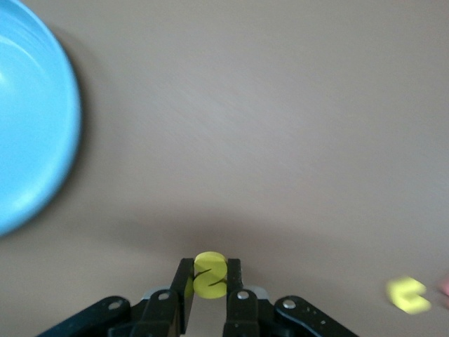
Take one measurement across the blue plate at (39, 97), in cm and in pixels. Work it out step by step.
Real size: about 14.0 cm
Edge pixels: (40, 20), (40, 209)
Size in the image = 209 - 20 = 189 px
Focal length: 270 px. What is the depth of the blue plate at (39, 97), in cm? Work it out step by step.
Distance = focal length * real size / size in the image = 270 * 14.0 / 189 = 20.0 cm
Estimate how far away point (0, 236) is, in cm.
22.3
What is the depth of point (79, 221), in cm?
22.4
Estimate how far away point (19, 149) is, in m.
0.22
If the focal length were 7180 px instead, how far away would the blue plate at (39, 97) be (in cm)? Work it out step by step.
Distance = focal length * real size / size in the image = 7180 * 14.0 / 189 = 531.9 cm
